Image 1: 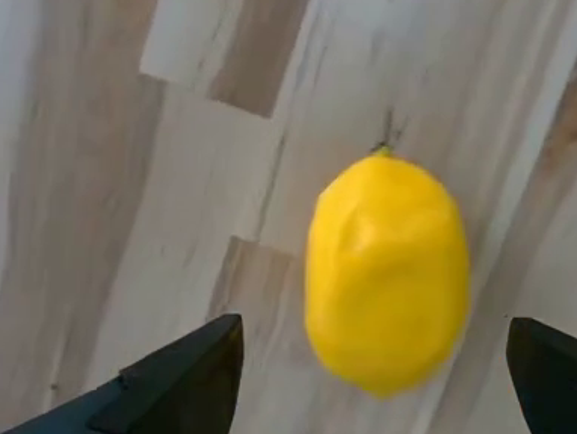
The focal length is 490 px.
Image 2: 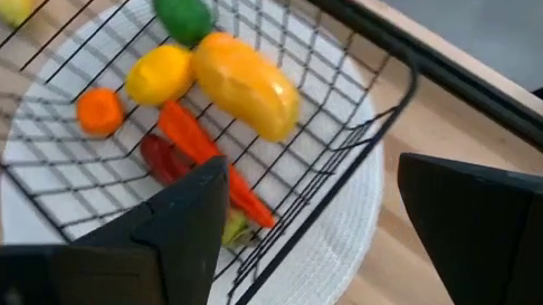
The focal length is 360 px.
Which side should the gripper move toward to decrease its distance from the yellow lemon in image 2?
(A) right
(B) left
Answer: B
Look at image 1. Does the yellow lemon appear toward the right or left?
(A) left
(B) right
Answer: B
